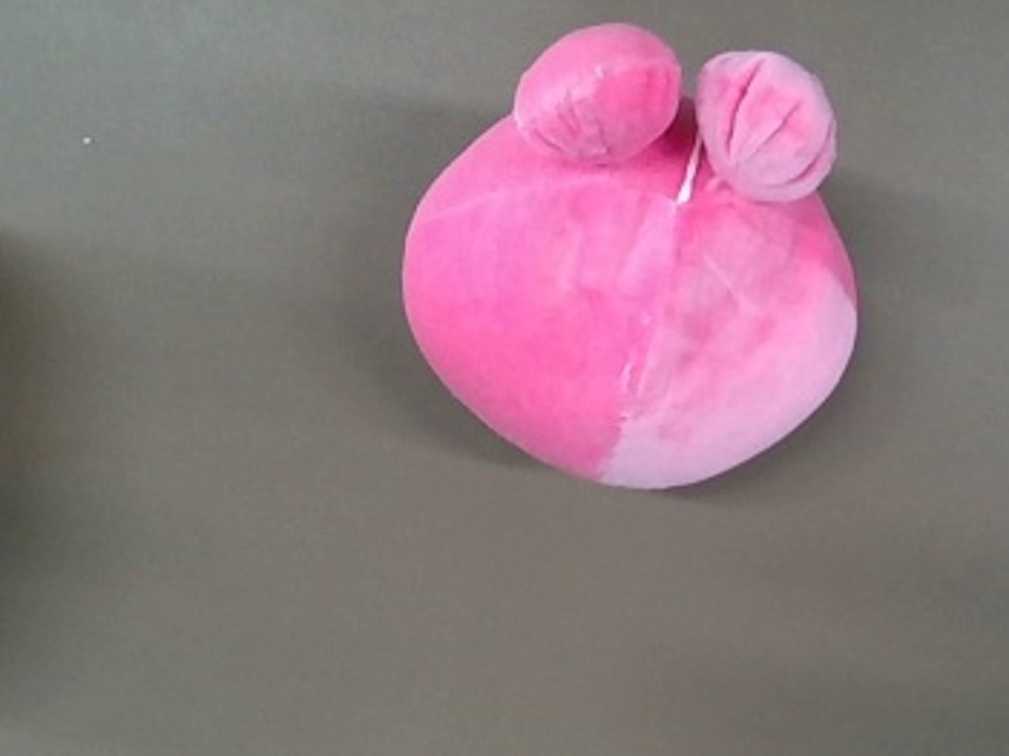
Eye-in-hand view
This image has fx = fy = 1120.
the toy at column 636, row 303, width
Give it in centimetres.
18.0 cm
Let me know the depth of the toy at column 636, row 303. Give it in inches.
15.7 in
